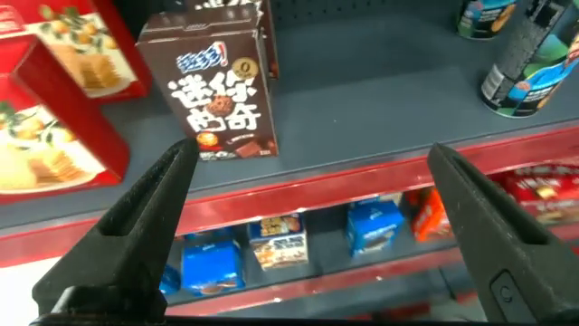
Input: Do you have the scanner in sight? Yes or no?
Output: no
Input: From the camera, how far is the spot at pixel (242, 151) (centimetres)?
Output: 30.7 cm
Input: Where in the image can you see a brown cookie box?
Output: (222, 86)
